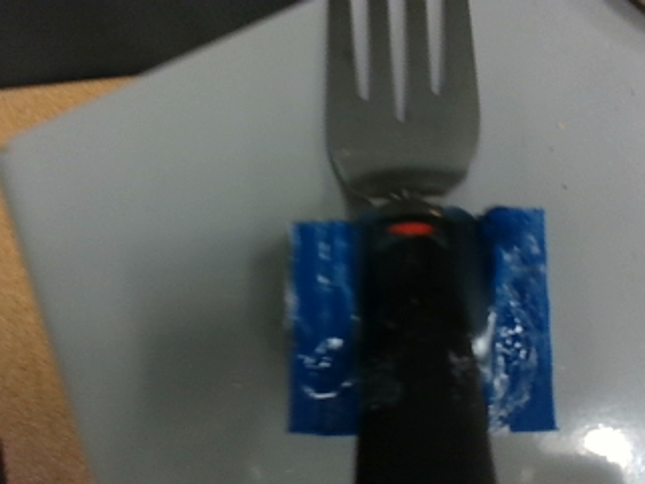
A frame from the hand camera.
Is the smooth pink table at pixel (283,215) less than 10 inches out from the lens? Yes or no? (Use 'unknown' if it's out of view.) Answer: unknown
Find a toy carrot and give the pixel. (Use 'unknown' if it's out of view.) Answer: unknown
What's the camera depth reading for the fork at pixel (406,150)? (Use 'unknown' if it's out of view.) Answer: 6.7 inches, roughly.
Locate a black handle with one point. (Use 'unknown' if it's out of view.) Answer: (416,343)
